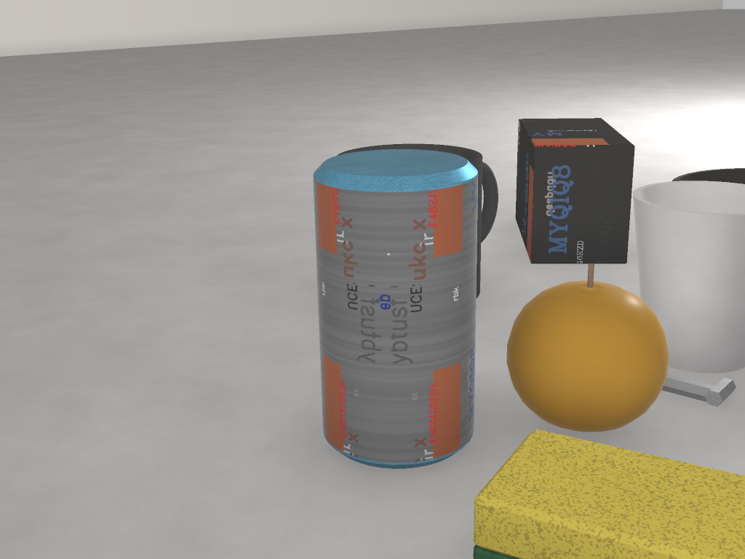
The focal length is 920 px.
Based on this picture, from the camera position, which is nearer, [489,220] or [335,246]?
[335,246]

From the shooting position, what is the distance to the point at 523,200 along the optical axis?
2.298 ft

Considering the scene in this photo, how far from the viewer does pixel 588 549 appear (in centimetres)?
29.3

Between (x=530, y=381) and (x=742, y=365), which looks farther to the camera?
(x=742, y=365)

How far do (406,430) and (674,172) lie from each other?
0.661m

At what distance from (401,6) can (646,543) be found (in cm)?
351.7

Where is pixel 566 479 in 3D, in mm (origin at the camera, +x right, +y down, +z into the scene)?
(67, 69, 320)

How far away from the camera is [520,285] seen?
60.3 centimetres

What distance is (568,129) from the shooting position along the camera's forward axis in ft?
2.243

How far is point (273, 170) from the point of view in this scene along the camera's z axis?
985 mm

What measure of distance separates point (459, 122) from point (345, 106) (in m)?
0.255

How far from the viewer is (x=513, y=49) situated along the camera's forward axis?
2.546 m

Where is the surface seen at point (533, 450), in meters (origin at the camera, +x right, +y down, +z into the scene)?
(0.059, 0.063, 0.340)

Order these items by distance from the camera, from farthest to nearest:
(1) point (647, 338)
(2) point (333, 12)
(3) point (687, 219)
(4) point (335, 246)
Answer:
(2) point (333, 12)
(3) point (687, 219)
(1) point (647, 338)
(4) point (335, 246)

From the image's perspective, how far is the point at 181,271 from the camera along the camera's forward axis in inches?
25.44

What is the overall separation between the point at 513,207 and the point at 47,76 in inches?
61.12

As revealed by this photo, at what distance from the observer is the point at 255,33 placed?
320.9cm
